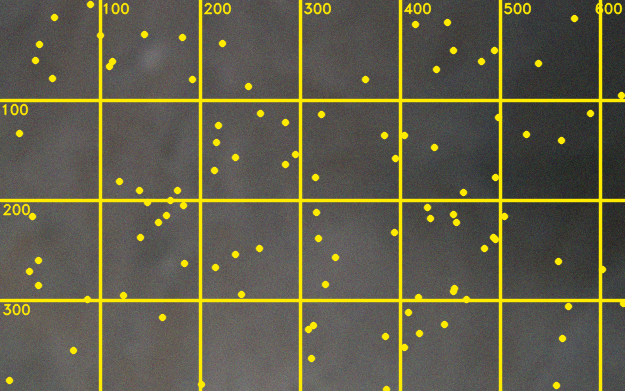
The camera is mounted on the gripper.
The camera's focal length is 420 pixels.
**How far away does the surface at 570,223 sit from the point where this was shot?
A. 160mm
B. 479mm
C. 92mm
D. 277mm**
A

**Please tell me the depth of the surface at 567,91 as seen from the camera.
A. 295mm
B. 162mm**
B

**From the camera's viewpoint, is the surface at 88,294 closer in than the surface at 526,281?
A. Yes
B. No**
B

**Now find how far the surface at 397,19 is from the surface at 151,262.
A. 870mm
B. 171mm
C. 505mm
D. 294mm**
B

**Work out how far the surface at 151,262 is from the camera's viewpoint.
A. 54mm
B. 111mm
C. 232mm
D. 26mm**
C

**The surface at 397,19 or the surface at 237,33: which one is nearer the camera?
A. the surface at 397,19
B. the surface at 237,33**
A

